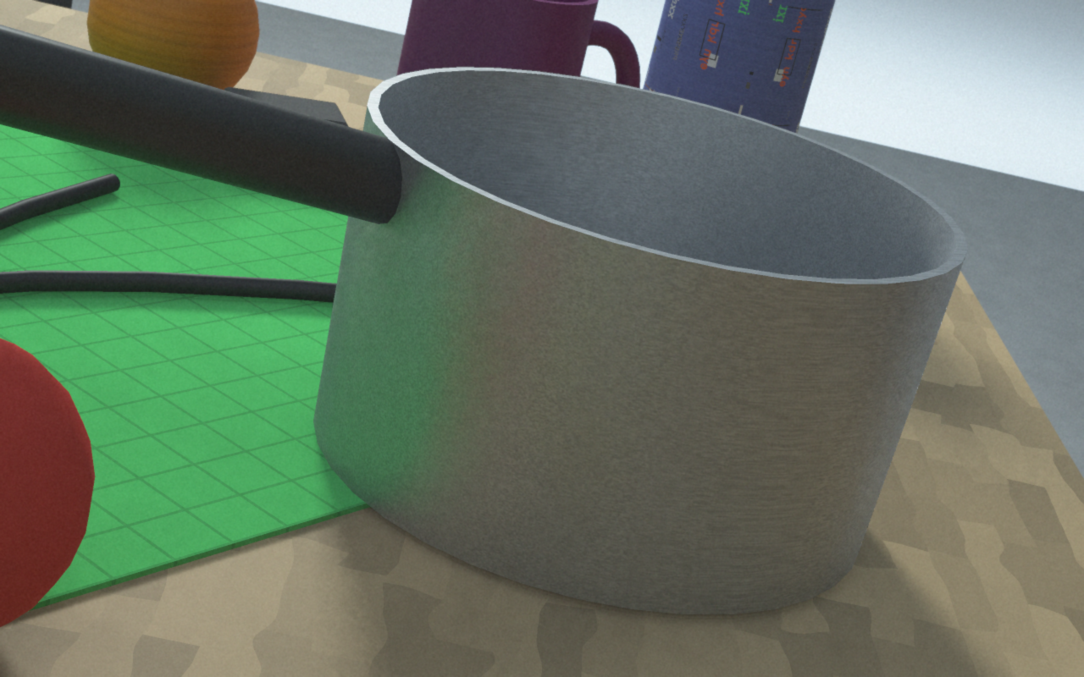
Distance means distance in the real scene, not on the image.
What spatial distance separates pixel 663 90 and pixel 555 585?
0.402 metres

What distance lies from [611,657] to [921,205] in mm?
176

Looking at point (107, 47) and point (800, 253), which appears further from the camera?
point (107, 47)

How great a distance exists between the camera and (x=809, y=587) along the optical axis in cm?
49.7

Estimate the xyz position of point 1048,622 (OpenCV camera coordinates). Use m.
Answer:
(0.144, 0.081, 0.525)

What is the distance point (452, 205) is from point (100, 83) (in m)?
0.088

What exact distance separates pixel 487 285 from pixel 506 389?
0.026 meters

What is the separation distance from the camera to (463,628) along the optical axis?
1.470ft

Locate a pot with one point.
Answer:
[567, 337]

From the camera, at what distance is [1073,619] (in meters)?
0.530

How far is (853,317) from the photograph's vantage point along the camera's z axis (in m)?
0.455

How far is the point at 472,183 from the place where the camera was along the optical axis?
583 millimetres

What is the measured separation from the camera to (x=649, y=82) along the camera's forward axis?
0.841m

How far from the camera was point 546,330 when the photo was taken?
1.470 ft

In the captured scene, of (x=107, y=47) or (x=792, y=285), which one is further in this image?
(x=107, y=47)

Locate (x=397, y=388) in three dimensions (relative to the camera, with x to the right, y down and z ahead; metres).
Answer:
(-0.037, 0.013, 0.478)

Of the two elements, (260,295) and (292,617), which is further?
(260,295)

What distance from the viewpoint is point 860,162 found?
1.862 ft
